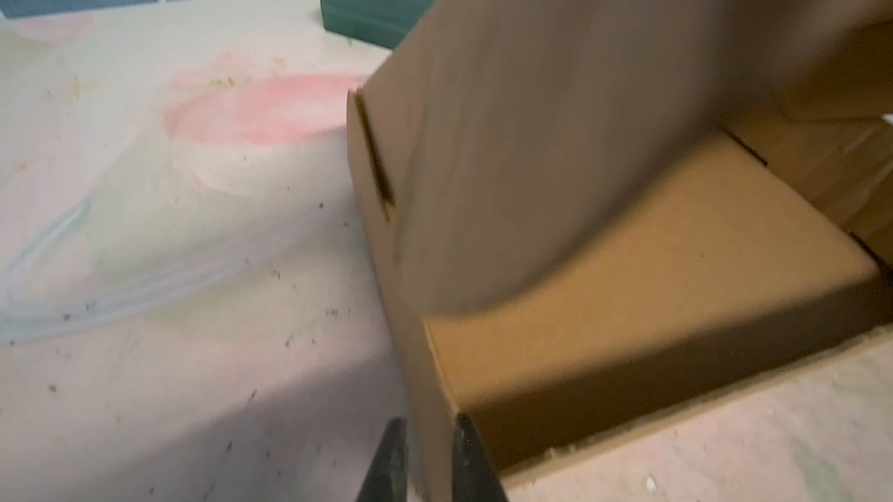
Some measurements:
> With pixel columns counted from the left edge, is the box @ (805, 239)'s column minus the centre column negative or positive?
Positive.
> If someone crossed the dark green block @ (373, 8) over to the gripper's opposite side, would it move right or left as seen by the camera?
Right.
